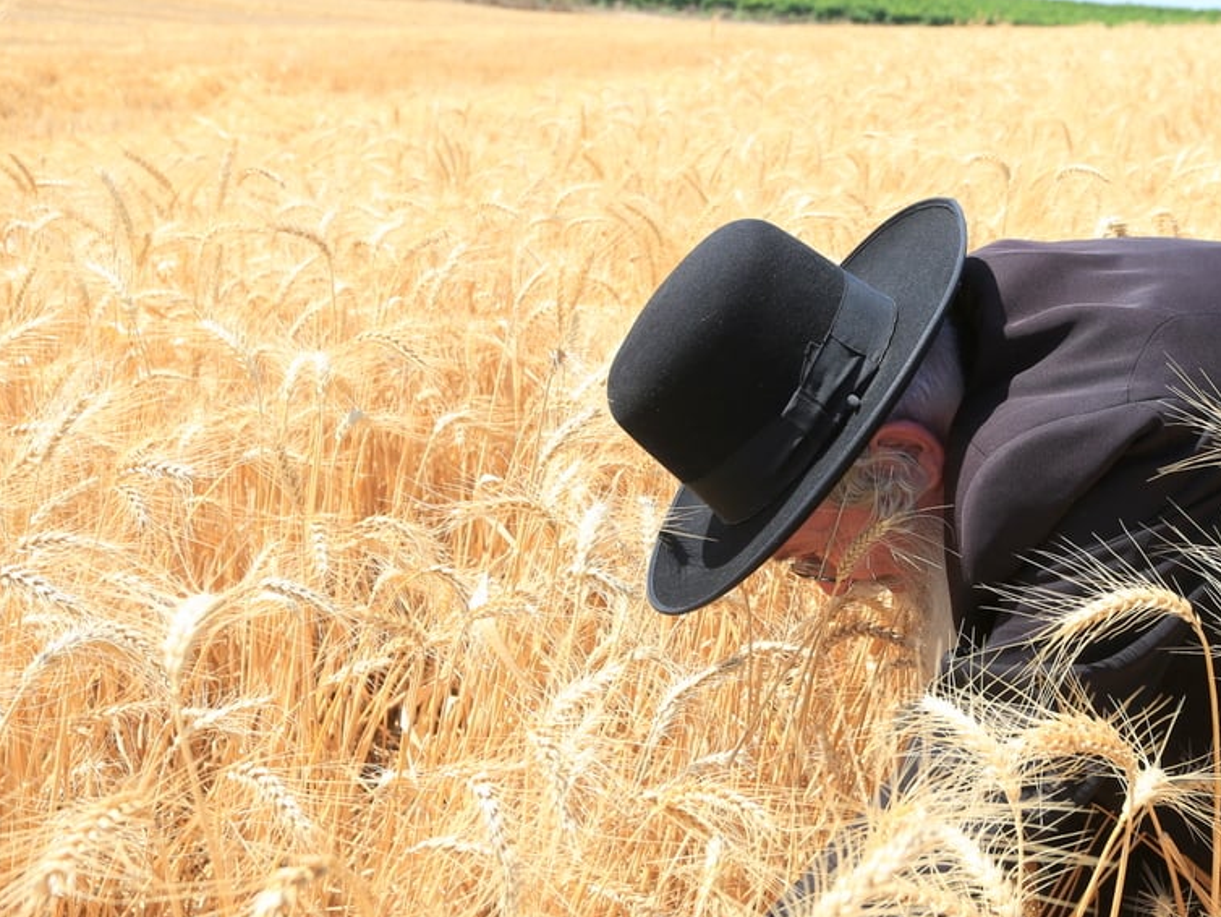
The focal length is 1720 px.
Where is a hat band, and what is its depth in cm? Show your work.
Position in the image: (805, 410)
Endpoints: (719, 519), (889, 297)
Apparent size = √((889 - 719)² + (519 - 297)²) = 280 px
Actual size ≈ 18.9 cm
Depth = focal length · actual size / apparent size = 1720 · 18.9 / 280 = 116.1 cm
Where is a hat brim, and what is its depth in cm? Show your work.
Position in the image: (750, 540)
Endpoints: (677, 614), (961, 209)
Apparent size = √((961 - 677)² + (614 - 209)²) = 495 px
Actual size ≈ 35.0 cm
Depth = focal length · actual size / apparent size = 1720 · 35.0 / 495 = 121.6 cm
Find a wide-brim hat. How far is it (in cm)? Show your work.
Position in the image: (774, 381)
Endpoints: (646, 595), (933, 198)
Apparent size = √((933 - 646)² + (595 - 198)²) = 490 px
Actual size ≈ 33.2 cm
Depth = focal length · actual size / apparent size = 1720 · 33.2 / 490 = 116.5 cm
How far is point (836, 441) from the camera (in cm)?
114.7
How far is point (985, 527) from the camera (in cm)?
113.9
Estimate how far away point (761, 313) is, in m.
1.149
